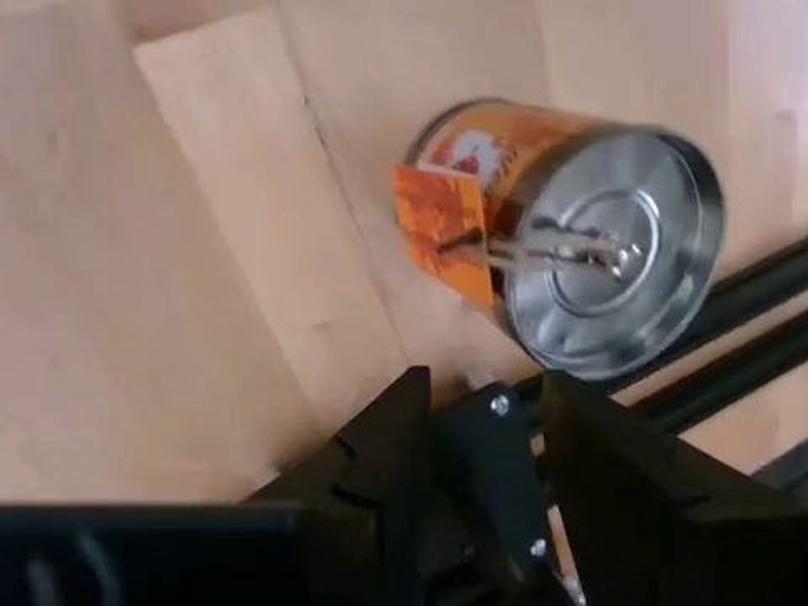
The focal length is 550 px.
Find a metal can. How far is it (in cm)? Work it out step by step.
Position in the image: (588, 177)
Endpoints: (496, 266), (698, 148)
Apparent size = sqrt((698 - 496)**2 + (266 - 148)**2) = 234 px
Real size ~ 6.6 cm
Depth = focal length * real size / apparent size = 550 * 6.6 / 234 = 15.5 cm
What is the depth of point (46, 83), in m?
0.160
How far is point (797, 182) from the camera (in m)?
0.299
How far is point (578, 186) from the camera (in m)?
0.143
